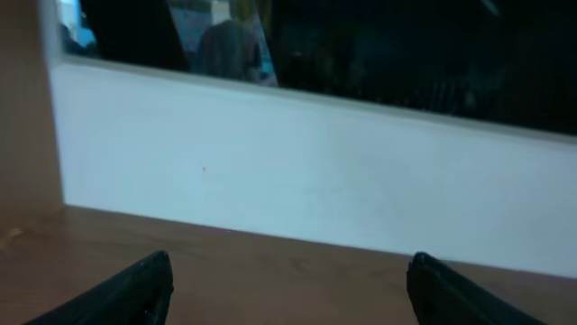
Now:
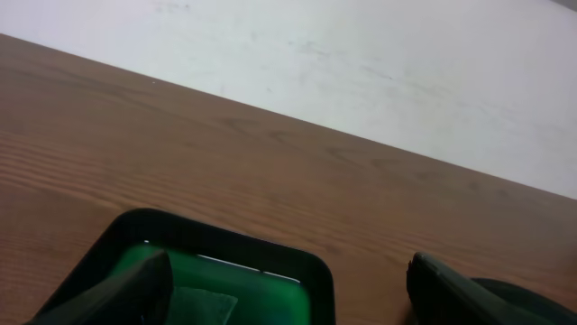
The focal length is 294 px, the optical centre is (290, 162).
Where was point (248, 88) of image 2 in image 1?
[272, 224]
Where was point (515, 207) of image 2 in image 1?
[512, 301]
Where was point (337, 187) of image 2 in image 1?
[344, 306]
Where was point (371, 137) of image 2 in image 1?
[375, 248]
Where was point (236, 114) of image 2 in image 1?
[265, 247]
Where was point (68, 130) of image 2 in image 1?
hidden
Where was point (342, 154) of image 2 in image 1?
[349, 272]
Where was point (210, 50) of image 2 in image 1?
[242, 203]
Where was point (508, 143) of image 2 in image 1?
[496, 239]
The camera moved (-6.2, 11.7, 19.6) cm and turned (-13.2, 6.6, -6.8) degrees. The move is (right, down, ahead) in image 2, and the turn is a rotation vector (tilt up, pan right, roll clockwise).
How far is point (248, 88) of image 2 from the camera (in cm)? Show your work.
Same point in image 1: (272, 224)
Lens distortion: small
Corrected for the turn = (272, 224) rotated by (13.2, -6.6, 6.8) degrees = (235, 151)
Parallax in y = 151 - 88 = 63 px
Pixels from centre = 151 - 162 = -11 px
Depth = (focal length * move down - pixels from centre * move ahead) / parallax = (294 * 11.7 - (-11) * 19.6) / 63 = (3439.8 - (-215.6)) / 63 = 3655.4 / 63 = 58.0 cm
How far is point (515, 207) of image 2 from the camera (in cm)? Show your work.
Same point in image 1: (512, 301)
Lens distortion: small
Corrected for the turn = (512, 301) rotated by (13.2, -6.6, 6.8) degrees = (437, 238)
Parallax in x = 437 - 515 = -78 px
Pixels from centre = 437 - 290 = 147 px
Depth = (focal length * move right - pixels from centre * move ahead) / parallax = (294 * (-6.2) - 147 * 19.6) / (-78) = (-1822.8 - 2881.2) / (-78) = -4704 / (-78) = 60.3 cm
